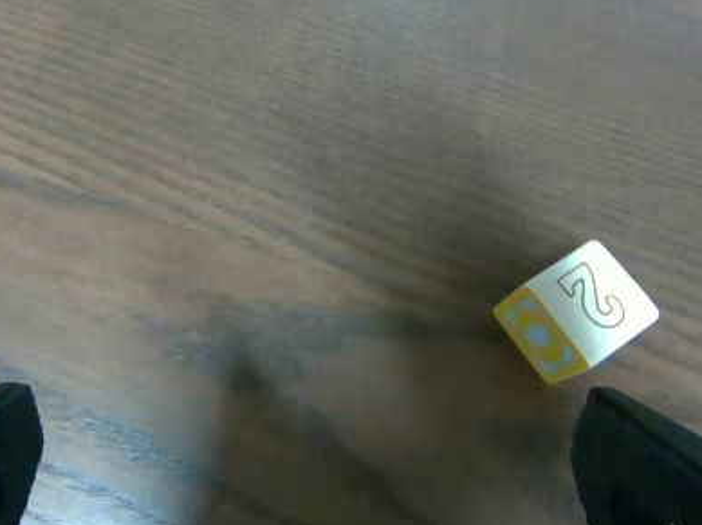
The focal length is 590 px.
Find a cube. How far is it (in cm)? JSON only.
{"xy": [580, 309], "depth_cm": 17.1}
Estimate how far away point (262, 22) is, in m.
0.256
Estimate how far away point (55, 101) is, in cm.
23.2
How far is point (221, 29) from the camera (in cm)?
25.3
